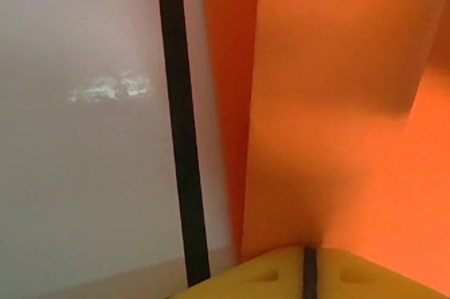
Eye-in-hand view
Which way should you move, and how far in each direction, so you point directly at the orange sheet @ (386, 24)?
Right 1.3 cm, up 4.0 cm
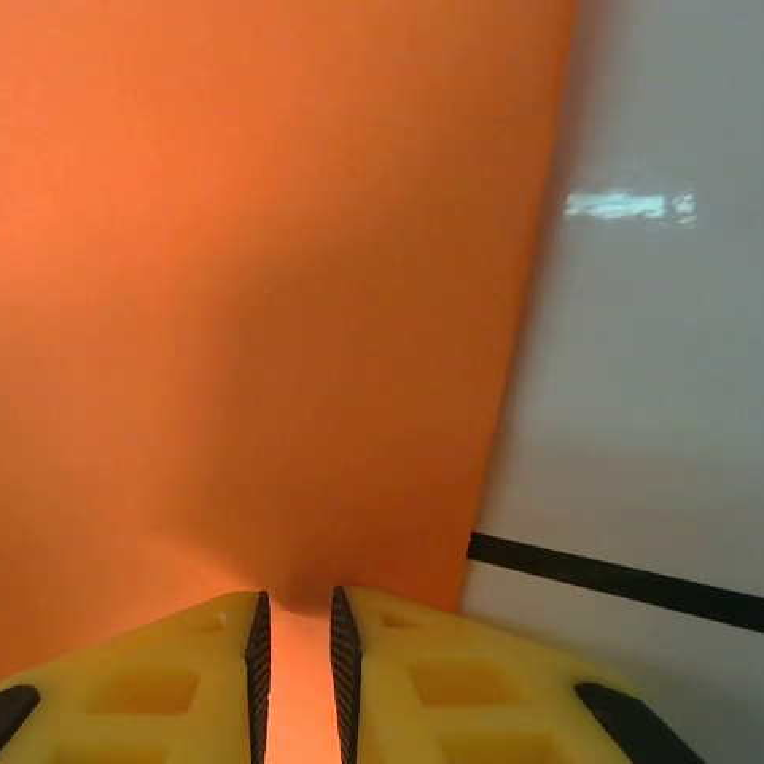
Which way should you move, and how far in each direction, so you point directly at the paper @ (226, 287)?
Left 1.0 cm, up 4.7 cm
